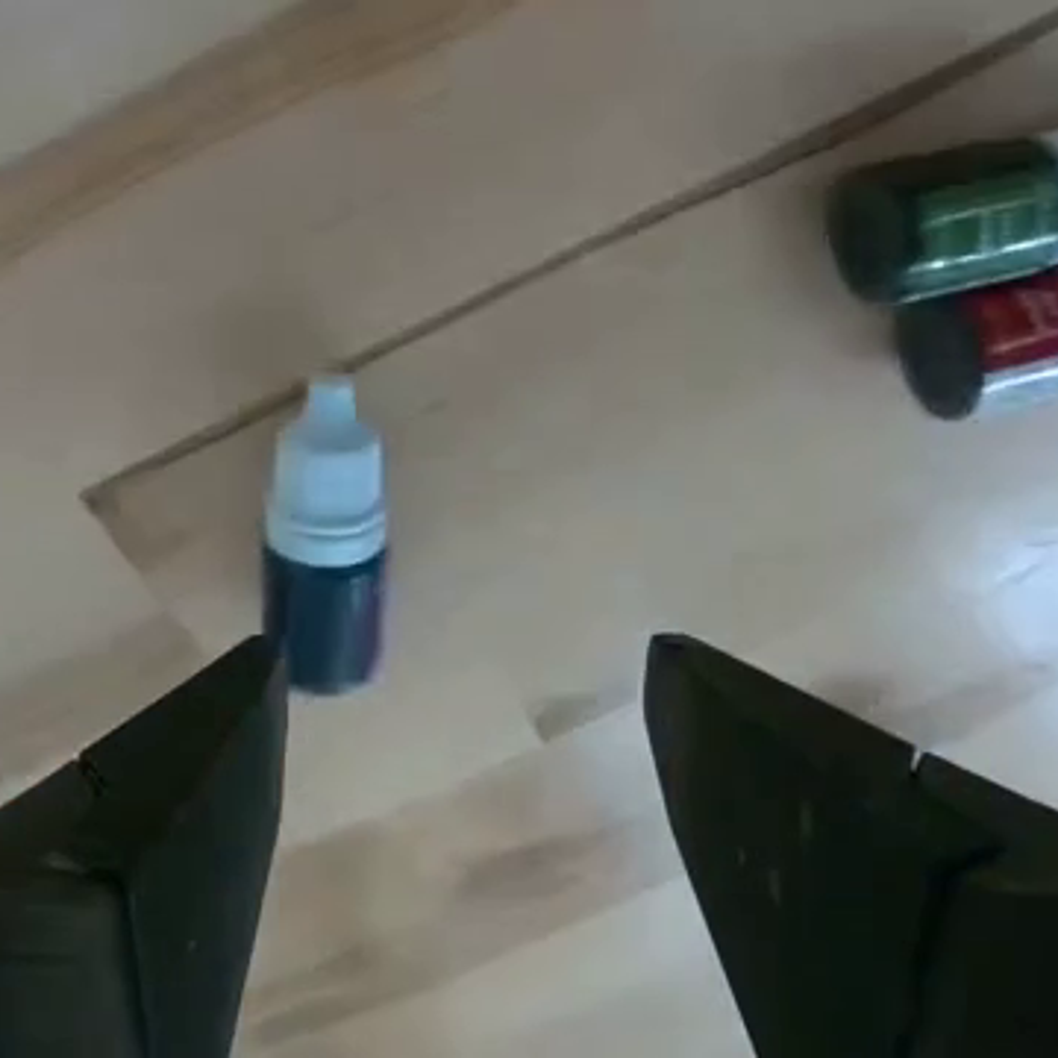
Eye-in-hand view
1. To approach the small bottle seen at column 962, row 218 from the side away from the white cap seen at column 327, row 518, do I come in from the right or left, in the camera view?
right
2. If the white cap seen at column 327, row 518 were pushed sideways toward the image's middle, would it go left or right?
right
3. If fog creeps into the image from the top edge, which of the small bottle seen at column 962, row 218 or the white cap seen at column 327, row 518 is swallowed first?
the small bottle
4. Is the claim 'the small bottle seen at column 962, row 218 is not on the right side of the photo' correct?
no
